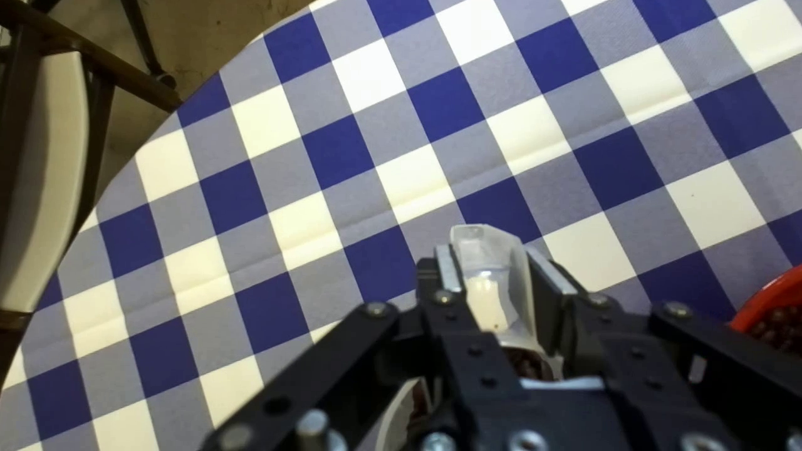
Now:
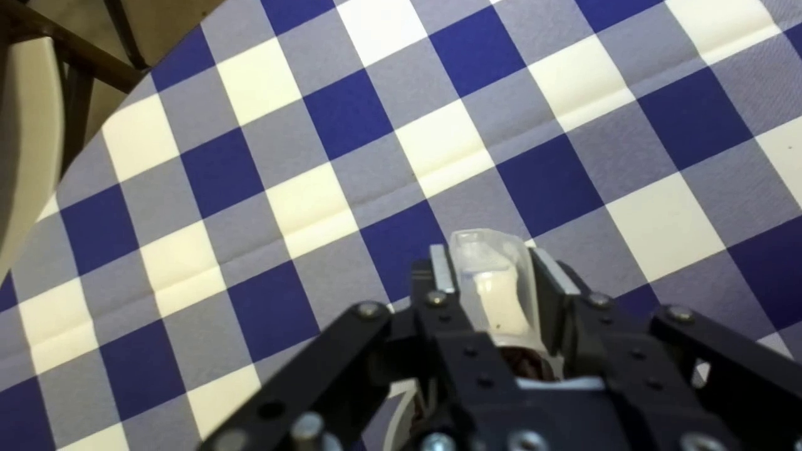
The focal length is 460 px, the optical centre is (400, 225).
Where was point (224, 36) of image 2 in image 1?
[238, 82]
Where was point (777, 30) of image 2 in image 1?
[688, 98]
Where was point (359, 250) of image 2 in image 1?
[342, 264]
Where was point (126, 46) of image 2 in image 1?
[144, 53]
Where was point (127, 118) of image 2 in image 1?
[156, 149]
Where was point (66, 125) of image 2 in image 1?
[90, 132]
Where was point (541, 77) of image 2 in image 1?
[496, 129]
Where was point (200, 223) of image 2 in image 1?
[214, 238]
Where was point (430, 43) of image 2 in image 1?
[407, 96]
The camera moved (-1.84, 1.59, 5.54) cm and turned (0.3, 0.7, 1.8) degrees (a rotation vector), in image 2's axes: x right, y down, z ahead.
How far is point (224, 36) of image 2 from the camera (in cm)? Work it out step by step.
In image 1: (238, 82)
Lens distortion: small
Without the rotation = (238, 82) rotated by (-0.3, -0.7, -1.8) degrees = (228, 89)
Disparity in y = 89 - 36 = 53 px
Pixels from centre = 89 - 225 = -136 px
Depth = (focal length × move down - pixels from centre × move ahead) / disparity = (460 × 1.59 - (-136) × 5.54) / 53 = (731.4 - (-753.44)) / 53 = 1484.84 / 53 = 28.0 cm
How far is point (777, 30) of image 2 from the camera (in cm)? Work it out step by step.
In image 1: (688, 98)
Lens distortion: small
Without the rotation = (688, 98) rotated by (-0.3, -0.7, -1.8) degrees = (676, 93)
Disparity in x = 676 - 777 = -101 px
Pixels from centre = 676 - 400 = 276 px
Depth = (focal length × move right - pixels from centre × move ahead) / disparity = (460 × (-1.84) - 276 × 5.54) / (-101) = (-846.4 - 1529.04) / (-101) = -2375.44 / (-101) = 23.5 cm
